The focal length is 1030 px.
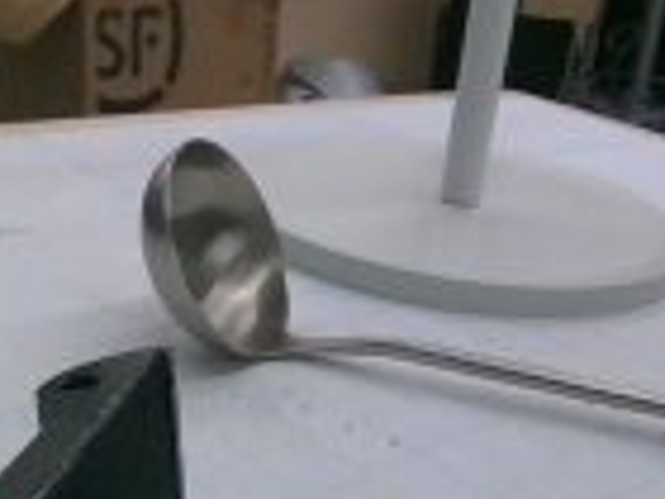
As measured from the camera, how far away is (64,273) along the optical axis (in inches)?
15.01

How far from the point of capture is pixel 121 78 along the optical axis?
1.966 meters

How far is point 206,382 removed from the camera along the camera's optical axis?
0.313 m

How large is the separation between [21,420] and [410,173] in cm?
27.4

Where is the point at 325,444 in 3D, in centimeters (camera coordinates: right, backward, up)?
(-0.2, -28.5, -5.5)

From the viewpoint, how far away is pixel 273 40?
2245 mm

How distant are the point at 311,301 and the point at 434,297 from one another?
46mm

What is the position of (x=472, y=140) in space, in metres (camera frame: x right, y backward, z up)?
(0.063, -0.461, 0.047)

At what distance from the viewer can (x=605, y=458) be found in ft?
0.956

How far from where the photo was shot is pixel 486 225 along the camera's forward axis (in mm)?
447

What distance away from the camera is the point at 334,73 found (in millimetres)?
2759

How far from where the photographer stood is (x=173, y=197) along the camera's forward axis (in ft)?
1.050

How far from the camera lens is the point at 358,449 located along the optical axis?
28.5 cm

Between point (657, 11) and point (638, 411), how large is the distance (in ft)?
11.425

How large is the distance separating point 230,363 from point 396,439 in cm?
6.4

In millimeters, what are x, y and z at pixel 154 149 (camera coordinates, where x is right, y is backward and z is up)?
(-90, -549, 50)

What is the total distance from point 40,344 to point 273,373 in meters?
0.072
